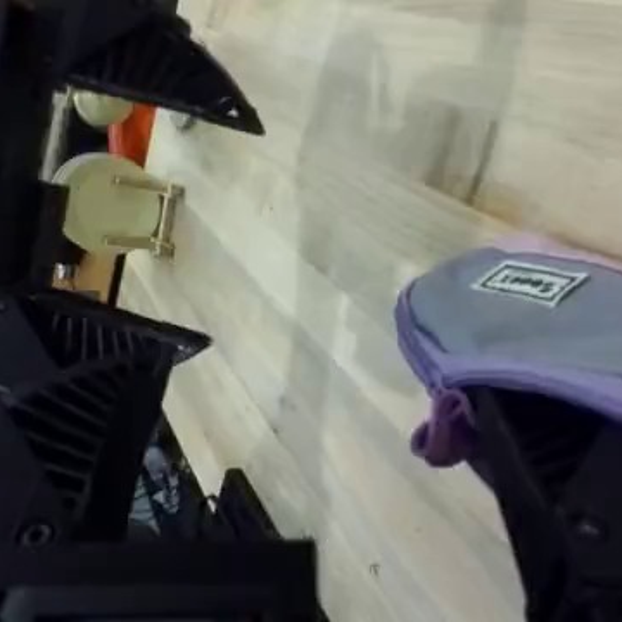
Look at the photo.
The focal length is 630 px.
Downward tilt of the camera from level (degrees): 32
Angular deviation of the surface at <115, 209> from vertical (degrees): 0
